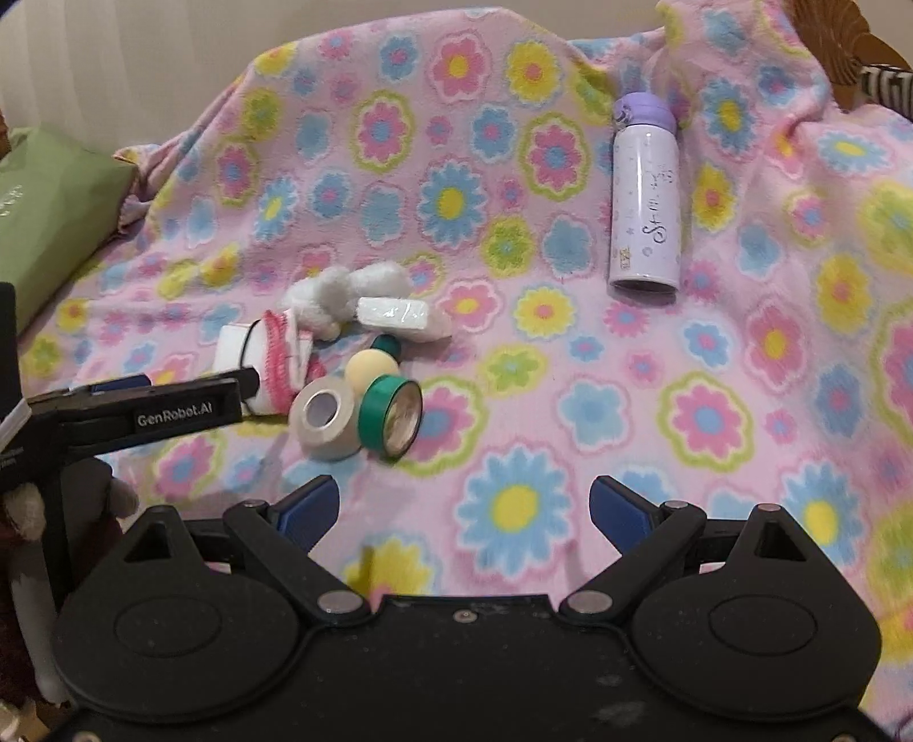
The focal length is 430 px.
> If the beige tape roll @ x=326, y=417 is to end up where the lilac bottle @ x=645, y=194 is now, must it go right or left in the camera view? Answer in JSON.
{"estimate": "right"}
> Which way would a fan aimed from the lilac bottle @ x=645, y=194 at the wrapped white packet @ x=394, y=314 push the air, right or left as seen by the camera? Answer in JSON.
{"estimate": "left"}
